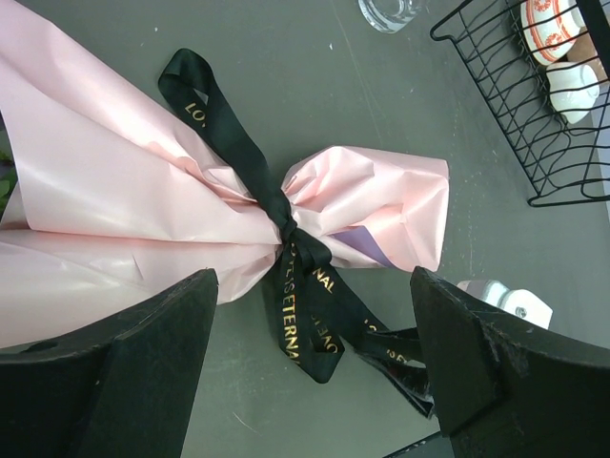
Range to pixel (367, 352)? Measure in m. about 0.319 m
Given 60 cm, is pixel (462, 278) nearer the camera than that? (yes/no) yes
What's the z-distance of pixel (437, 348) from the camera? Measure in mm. about 116 mm
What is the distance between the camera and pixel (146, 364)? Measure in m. about 0.088 m
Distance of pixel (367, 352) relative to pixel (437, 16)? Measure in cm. about 42.3 cm
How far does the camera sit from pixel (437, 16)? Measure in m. about 0.471 m
